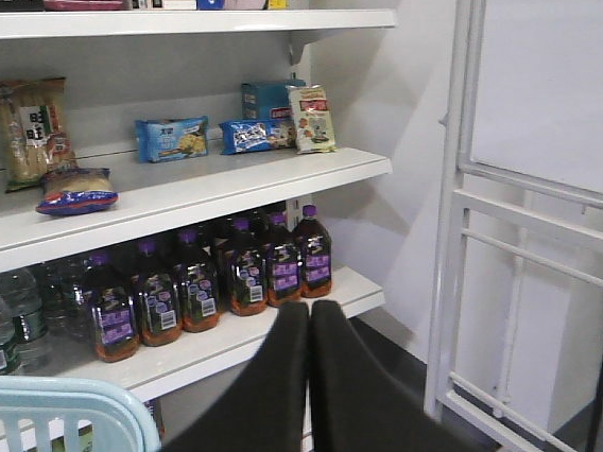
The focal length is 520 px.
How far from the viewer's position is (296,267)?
1.064 meters

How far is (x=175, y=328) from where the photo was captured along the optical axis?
3.319ft

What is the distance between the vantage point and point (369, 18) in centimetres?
96.5

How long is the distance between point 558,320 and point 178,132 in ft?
2.755

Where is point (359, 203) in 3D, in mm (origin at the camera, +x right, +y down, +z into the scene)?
(151, -60, 1374)

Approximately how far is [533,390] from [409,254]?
386 millimetres

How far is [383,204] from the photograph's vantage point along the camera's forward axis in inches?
50.95

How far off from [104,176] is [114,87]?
0.857 ft

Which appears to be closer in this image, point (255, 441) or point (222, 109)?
point (255, 441)

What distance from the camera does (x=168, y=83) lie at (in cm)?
112.9

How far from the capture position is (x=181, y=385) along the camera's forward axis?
941 mm

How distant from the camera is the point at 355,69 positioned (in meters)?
1.364

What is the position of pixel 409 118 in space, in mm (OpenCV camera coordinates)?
(238, -238, 1155)

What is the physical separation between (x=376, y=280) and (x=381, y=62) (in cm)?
55.6

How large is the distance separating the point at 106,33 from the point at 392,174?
0.741 metres

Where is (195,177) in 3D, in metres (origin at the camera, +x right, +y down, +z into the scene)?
(-0.199, -0.091, 0.991)

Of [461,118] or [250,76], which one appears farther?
[250,76]

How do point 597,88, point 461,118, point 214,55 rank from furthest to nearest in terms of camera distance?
point 214,55 → point 461,118 → point 597,88

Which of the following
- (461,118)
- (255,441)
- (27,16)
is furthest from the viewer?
(461,118)

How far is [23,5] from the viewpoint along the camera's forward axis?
0.664 m

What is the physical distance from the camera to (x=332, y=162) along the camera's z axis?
3.496 feet

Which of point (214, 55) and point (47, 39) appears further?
point (214, 55)

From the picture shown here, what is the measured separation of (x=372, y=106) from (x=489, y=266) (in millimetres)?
517
